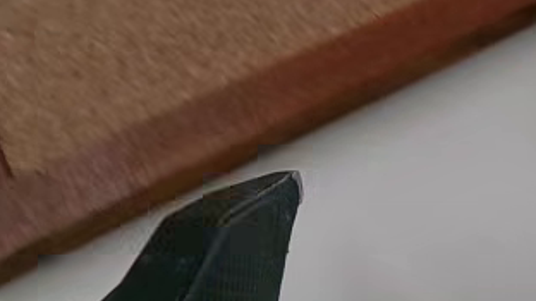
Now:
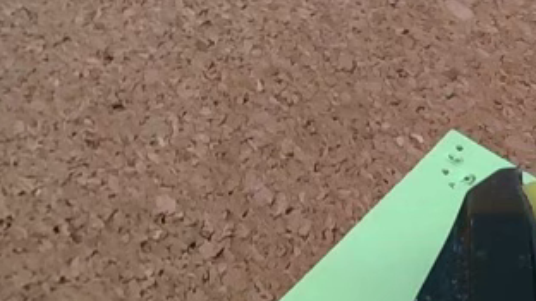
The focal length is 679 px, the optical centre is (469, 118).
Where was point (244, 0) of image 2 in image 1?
out of view
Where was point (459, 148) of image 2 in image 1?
out of view
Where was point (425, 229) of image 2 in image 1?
out of view
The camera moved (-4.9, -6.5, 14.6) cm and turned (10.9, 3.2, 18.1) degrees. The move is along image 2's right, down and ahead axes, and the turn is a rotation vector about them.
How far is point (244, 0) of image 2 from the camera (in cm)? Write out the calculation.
Match in image 1: out of view, so can't triangulate
Estimated depth ≈ 13.5 cm
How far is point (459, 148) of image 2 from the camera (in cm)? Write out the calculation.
Match in image 1: out of view, so can't triangulate
Estimated depth ≈ 11.5 cm
